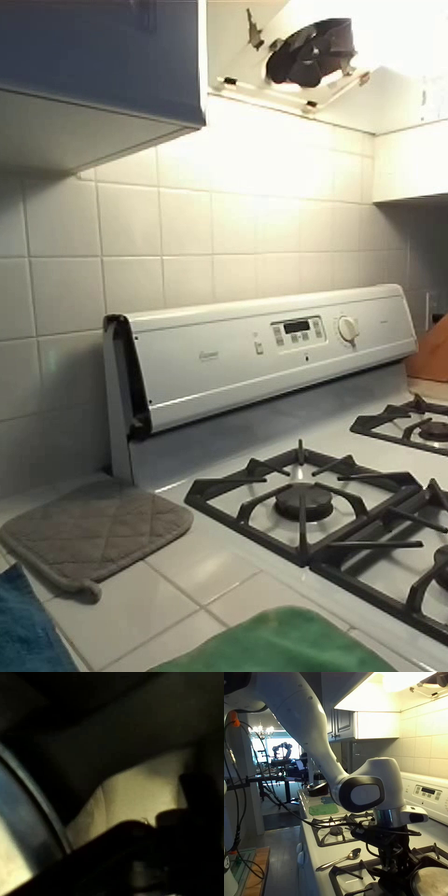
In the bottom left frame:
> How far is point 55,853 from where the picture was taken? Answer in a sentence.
It's 0.122 meters away.
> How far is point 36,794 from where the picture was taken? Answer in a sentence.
It's 0.116 meters away.
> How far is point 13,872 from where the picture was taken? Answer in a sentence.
It's 0.119 meters away.
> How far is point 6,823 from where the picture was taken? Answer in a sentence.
It's 0.112 meters away.
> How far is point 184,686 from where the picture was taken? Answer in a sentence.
It's 0.090 meters away.
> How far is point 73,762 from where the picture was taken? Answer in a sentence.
It's 0.113 meters away.
